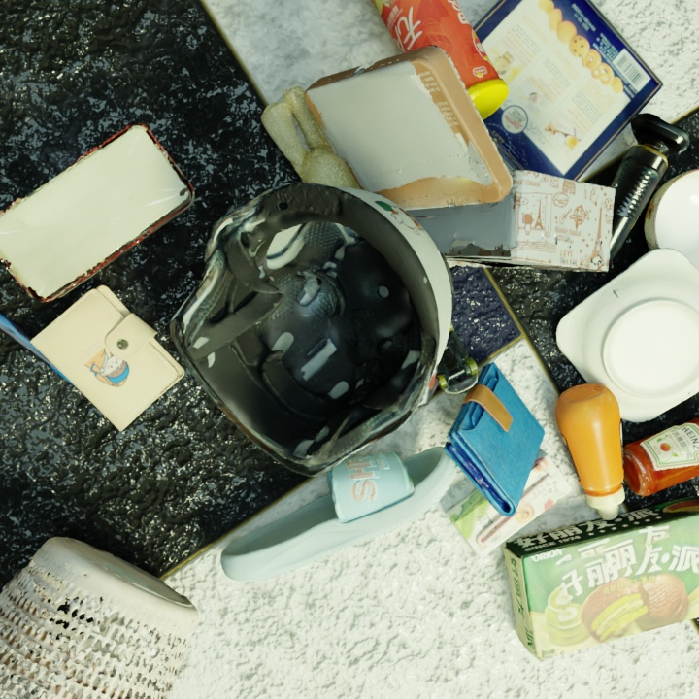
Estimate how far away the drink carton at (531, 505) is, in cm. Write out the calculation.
Endpoints: (462, 536), (557, 469)
Actual size ~ 12.1 cm
Size in pixels = sqrt((557 - 462)**2 + (536 - 469)**2) = 116 px
Focal length ~ 890 px
Distance = focal length * actual size / size in pixels = 890 * 12.1 / 116 = 92.8 cm
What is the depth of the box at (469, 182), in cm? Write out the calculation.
Endpoints: (342, 72), (587, 271)
Actual size ~ 27.6 cm
Size in pixels = sqrt((587 - 342)**2 + (271 - 72)**2) = 316 px
Distance = focal length * actual size / size in pixels = 890 * 27.6 / 316 = 77.7 cm
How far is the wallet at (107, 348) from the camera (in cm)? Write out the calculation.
Endpoints: (66, 309), (157, 399)
Actual size ~ 11.9 cm
Size in pixels = sqrt((157 - 66)**2 + (399 - 309)**2) = 128 px
Distance = focal length * actual size / size in pixels = 890 * 11.9 / 128 = 82.7 cm
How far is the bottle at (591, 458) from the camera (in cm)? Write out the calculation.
Endpoints: (572, 387), (615, 517)
Actual size ~ 14.5 cm
Size in pixels = sqrt((615 - 572)**2 + (517 - 387)**2) = 137 px
Distance = focal length * actual size / size in pixels = 890 * 14.5 / 137 = 94.2 cm
